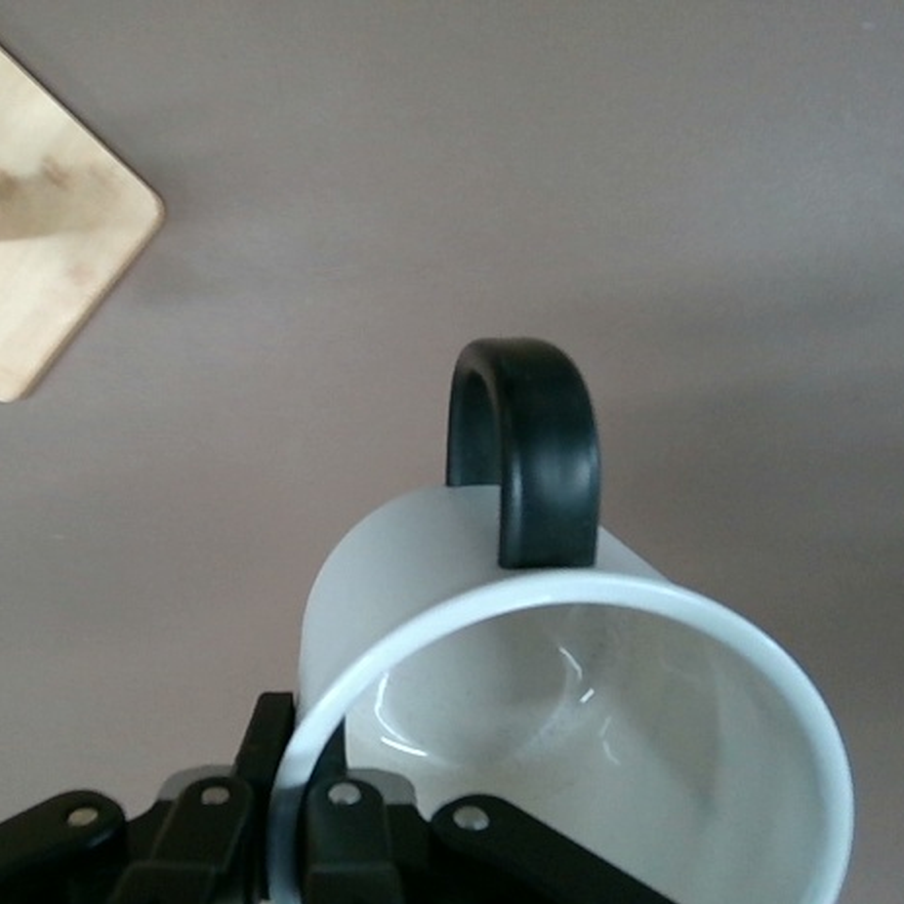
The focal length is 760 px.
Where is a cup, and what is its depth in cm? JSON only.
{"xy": [537, 672], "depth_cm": 18.4}
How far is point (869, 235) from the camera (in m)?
0.401
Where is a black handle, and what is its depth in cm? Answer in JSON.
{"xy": [520, 405], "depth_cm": 11.7}
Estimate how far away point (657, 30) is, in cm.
39.0
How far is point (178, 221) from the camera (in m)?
0.437
